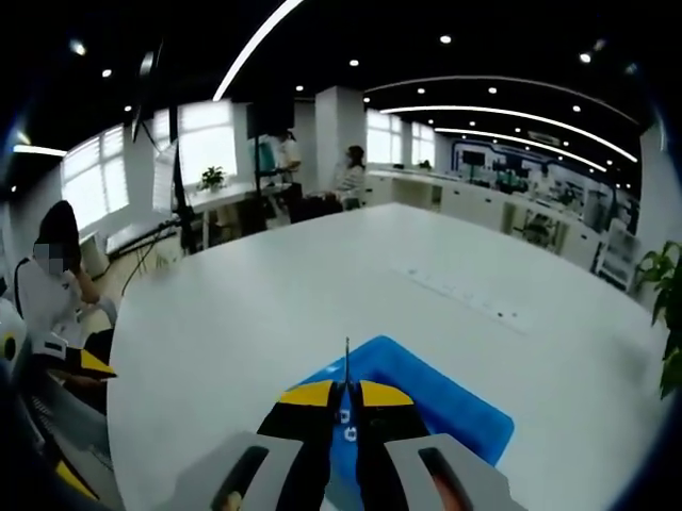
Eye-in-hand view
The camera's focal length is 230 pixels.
Which of the two, the surface at (x=324, y=305) or the surface at (x=352, y=229), is further from the camera?
The surface at (x=352, y=229).
Need depth of the surface at (x=333, y=153) from the camera. In cm, please.
369.4cm.
Compute the depth difference, the surface at (x=255, y=272) minus the surface at (x=374, y=289). In cm, please.
6.2cm.
How far does the surface at (x=277, y=217) lie from the point of view of this shot? In cm, please.
223.3cm.
Looking at this photo, what's the depth of the surface at (x=272, y=218)? In cm, please.
218.9cm.
